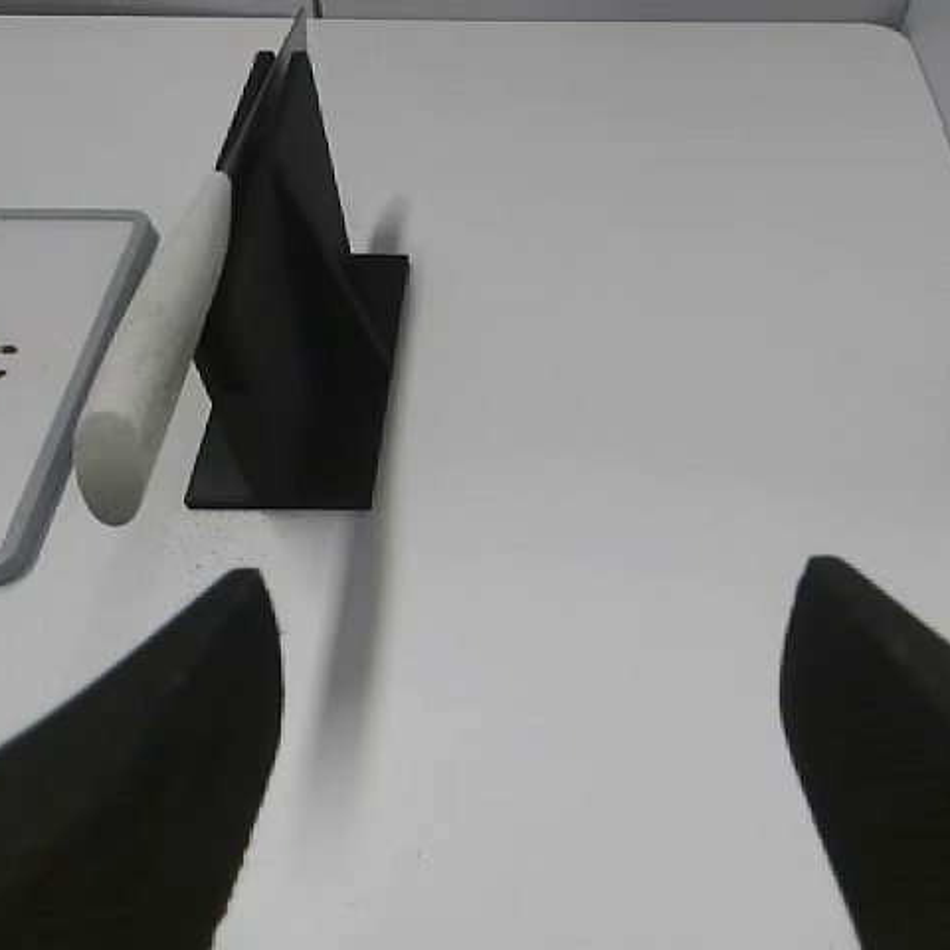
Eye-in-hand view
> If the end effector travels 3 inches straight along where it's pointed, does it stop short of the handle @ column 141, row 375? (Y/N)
Y
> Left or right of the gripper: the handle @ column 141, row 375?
left
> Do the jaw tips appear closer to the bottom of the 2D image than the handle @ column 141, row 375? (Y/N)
Y
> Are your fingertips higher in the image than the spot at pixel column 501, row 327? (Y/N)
N
